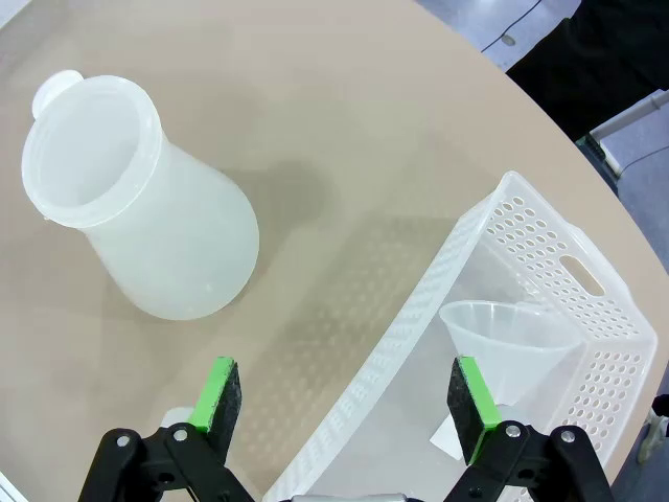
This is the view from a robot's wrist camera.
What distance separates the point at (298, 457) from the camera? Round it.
approx. 23 cm

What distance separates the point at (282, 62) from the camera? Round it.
approx. 28 cm

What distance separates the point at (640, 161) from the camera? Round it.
approx. 150 cm

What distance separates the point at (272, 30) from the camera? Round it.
approx. 28 cm

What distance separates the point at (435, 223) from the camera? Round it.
approx. 29 cm

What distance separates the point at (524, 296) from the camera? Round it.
approx. 30 cm

